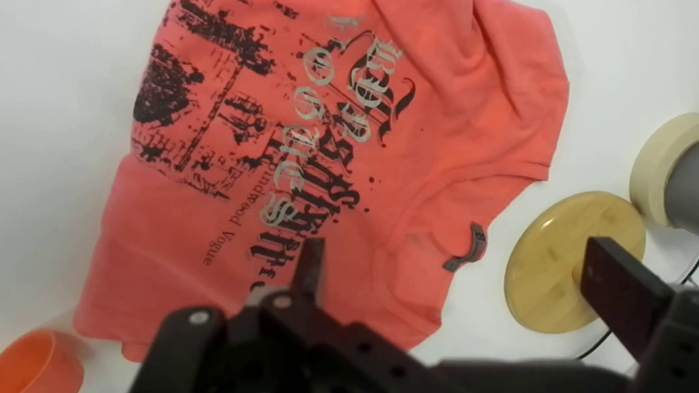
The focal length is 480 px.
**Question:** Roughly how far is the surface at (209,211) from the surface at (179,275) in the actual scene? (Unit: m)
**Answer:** 0.052

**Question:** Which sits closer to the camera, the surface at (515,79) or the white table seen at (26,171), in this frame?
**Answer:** white table seen at (26,171)

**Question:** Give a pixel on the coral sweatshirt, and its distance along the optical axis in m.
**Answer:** (424,133), 0.383 meters

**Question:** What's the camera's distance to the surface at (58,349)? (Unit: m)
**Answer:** 0.346

